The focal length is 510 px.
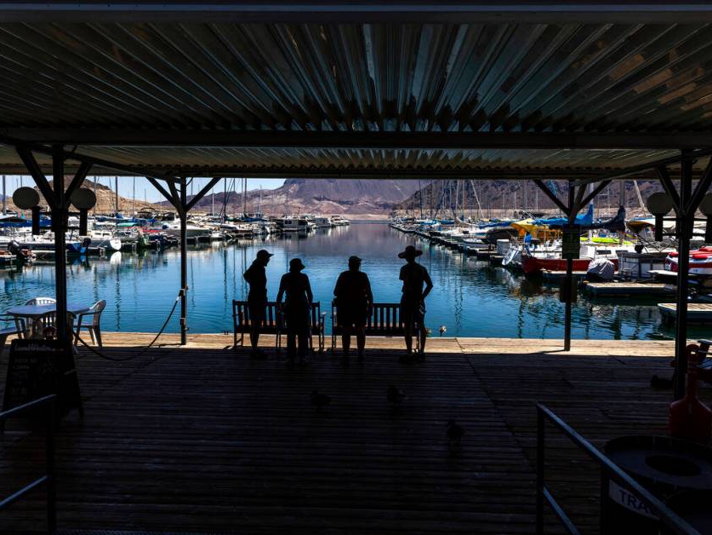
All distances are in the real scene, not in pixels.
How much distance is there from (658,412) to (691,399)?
5.44 feet

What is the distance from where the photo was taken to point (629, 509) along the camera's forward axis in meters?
2.46

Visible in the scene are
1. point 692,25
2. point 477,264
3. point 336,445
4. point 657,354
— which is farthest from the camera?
point 477,264

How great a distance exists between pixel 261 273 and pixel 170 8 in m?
5.80

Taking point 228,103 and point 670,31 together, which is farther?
point 228,103

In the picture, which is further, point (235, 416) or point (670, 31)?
point (235, 416)

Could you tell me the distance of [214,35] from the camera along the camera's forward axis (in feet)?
11.7

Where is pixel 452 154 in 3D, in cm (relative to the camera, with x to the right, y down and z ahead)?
(156, -183, 819)

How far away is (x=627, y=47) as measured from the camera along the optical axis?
3.62 metres

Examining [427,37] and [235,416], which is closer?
[427,37]

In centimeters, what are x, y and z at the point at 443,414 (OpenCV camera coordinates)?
(104, 174, 597)

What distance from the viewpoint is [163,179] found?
972 centimetres

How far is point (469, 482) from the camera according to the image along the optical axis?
4331mm

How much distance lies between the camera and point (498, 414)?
5.99 m

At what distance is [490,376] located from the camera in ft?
24.7

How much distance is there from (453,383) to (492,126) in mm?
3528

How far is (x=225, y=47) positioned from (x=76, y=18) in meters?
1.41

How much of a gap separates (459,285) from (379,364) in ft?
75.4

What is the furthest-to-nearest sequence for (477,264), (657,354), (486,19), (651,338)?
(477,264)
(651,338)
(657,354)
(486,19)

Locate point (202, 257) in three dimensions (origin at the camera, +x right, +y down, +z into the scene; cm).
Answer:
(-1393, -88, 4610)

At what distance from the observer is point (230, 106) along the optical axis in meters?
5.41

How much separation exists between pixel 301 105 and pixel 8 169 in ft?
24.8

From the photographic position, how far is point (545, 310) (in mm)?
22903
